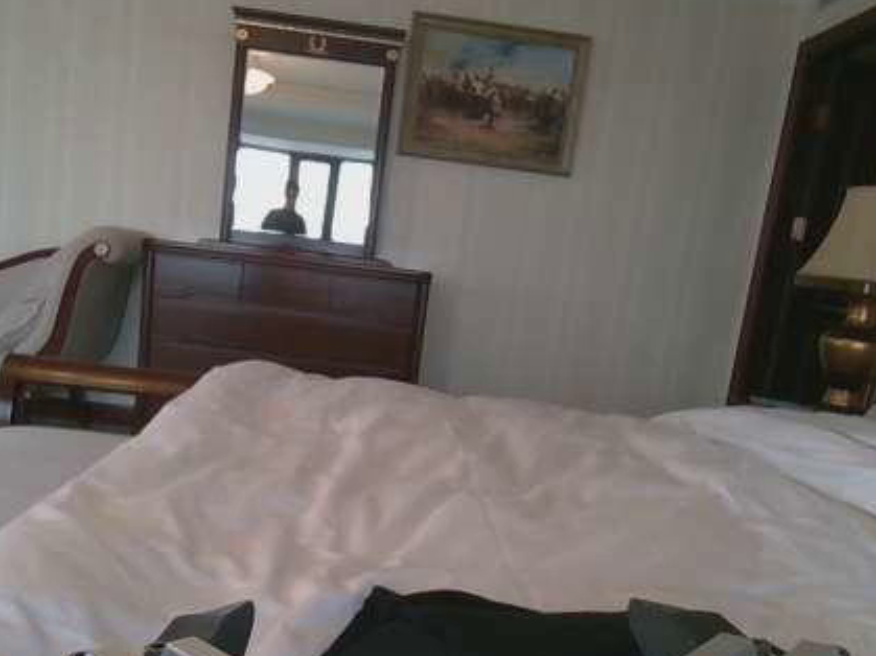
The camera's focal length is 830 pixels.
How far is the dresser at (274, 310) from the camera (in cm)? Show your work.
Physical size: about 111.7 cm
Edges: (144, 305), (423, 316)
Size in pixels = sqrt((423 - 144)^2 + (316 - 305)^2) = 279 px
Distance = focal length * physical size / size in pixels = 830 * 111.7 / 279 = 332.3 cm
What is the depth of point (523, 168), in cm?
367.2
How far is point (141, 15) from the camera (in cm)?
346.5
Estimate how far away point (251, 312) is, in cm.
329.1
